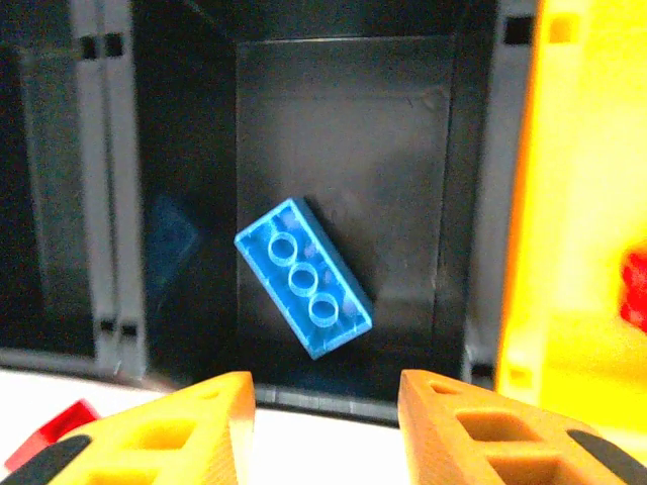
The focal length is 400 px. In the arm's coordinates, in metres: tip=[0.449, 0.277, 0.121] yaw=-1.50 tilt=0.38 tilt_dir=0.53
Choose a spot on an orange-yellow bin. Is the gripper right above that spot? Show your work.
Orange-yellow bin: at (576, 202)
Where the gripper would land: (357, 302)
Error right in the picture ≈ 0.091 m
Error up in the picture ≈ 0.042 m
Picture right, in the arm's axes = (cos(yaw), sin(yaw)) = (cos(-1.50), sin(-1.50)) = (0.071, -0.997)
Picture up, in the arm's axes = (-sin(yaw), cos(yaw)) = (0.997, 0.071)
Move = error right × picture right + error up × picture up = 0.091 × (0.071, -0.997) + 0.042 × (0.997, 0.071) = (0.048, -0.088) m
Target = tip + move = (0.449, 0.277) + (0.048, -0.088) = (0.497, 0.189) m
Distance to move = √(0.048² + (-0.088)²) = 0.100 m
Lined up (within 0.02 m)? 0.100 ≥ 0.02, so no
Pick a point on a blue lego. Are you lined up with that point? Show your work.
Blue lego: at (304, 276)
Where the gripper would land: (357, 302)
Error right in the picture ≈ -0.023 m
Error up in the picture ≈ 0.011 m
Picture right, in the arm's axes = (cos(yaw), sin(yaw)) = (cos(-1.50), sin(-1.50)) = (0.071, -0.997)
Picture up, in the arm's axes = (-sin(yaw), cos(yaw)) = (0.997, 0.071)
Move = error right × picture right + error up × picture up = -0.023 × (0.071, -0.997) + 0.011 × (0.997, 0.071) = (0.009, 0.024) m
Target = tip + move = (0.449, 0.277) + (0.009, 0.024) = (0.458, 0.301) m
Distance to move = √(0.009² + 0.024²) = 0.026 m
Lined up (within 0.02 m)? 0.026 ≥ 0.02, so no
